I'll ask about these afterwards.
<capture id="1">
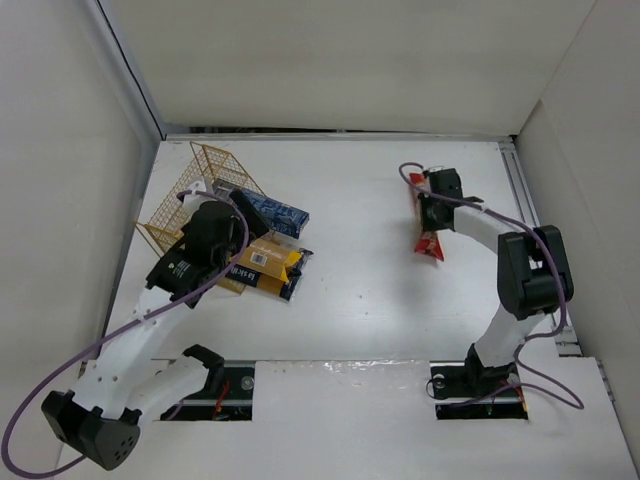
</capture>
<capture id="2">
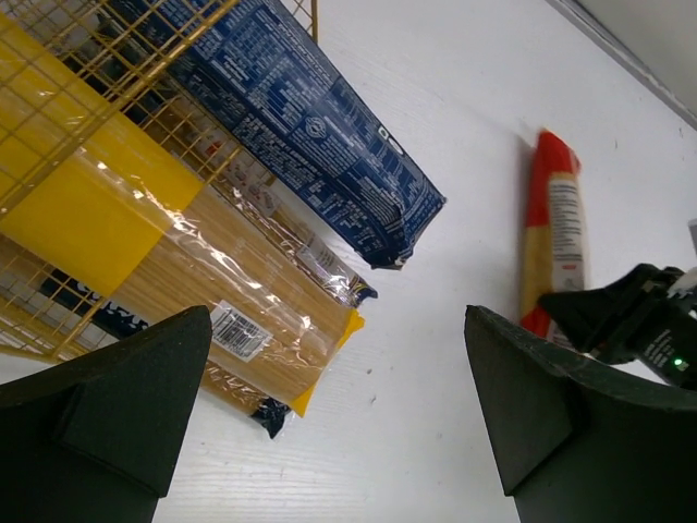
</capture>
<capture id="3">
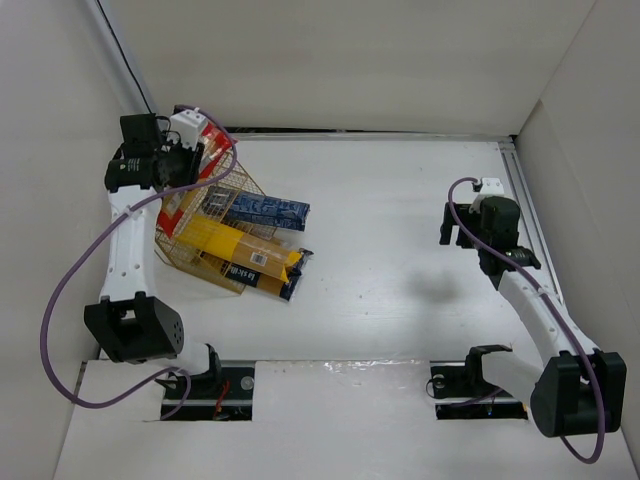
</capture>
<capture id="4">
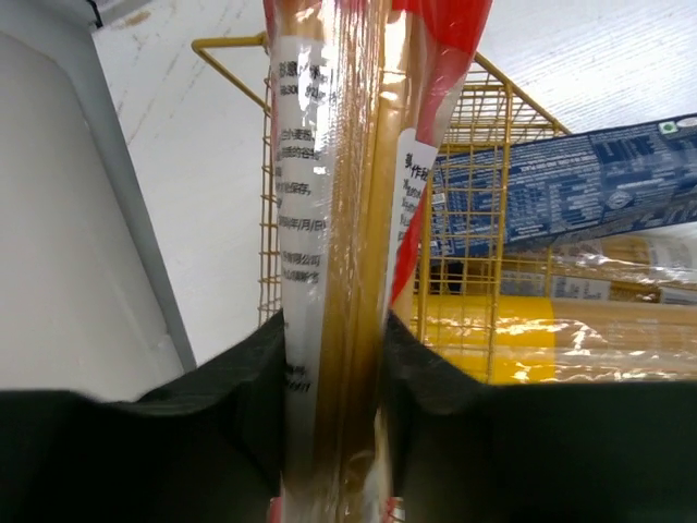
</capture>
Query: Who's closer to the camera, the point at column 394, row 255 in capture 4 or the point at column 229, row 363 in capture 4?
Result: point at column 229, row 363 in capture 4
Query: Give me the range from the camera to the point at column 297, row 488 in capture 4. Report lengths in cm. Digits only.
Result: 11.9
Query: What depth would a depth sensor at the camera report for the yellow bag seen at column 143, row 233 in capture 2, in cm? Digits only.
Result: 21.8
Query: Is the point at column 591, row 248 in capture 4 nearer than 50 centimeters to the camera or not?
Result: yes
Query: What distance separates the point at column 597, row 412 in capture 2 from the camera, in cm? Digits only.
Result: 6.9
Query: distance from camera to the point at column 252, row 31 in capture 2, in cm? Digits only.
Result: 22.9
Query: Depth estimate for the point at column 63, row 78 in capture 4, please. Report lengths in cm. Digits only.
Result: 49.9
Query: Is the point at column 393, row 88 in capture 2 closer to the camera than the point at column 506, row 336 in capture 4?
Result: no
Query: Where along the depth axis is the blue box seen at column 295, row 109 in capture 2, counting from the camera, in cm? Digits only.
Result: 24.4
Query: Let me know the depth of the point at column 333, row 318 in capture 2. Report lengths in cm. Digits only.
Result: 28.6
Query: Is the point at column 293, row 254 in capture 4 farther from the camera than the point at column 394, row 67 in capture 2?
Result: no
